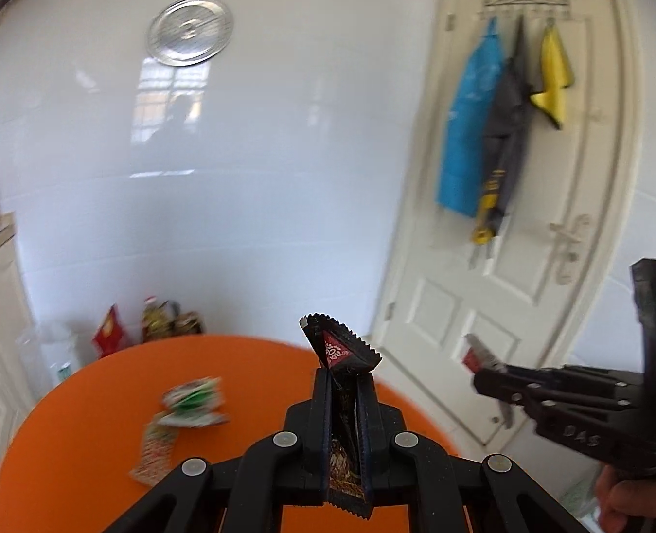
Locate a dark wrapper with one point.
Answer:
(341, 352)

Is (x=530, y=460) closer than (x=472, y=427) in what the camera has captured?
Yes

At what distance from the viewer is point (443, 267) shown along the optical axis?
126.1 cm

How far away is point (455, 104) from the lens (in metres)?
1.046

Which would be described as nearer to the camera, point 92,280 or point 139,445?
point 139,445

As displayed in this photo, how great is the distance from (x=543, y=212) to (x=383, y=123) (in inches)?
29.47

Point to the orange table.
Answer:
(74, 449)

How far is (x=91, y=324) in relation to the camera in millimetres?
979

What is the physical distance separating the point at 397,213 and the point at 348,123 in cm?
50.5

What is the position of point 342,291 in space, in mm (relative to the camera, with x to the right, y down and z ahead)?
(69, 119, 1493)

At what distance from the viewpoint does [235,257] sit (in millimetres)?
1183

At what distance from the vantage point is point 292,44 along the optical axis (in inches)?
36.26

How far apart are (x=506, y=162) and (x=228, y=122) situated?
95.2 centimetres

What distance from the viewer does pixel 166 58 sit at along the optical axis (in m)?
0.756

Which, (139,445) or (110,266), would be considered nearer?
(139,445)

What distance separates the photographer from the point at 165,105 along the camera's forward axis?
83.2cm

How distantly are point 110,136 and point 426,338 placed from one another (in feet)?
5.043

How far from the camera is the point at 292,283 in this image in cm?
135.0

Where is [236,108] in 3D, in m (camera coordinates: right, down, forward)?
(-0.324, -0.562, 0.950)
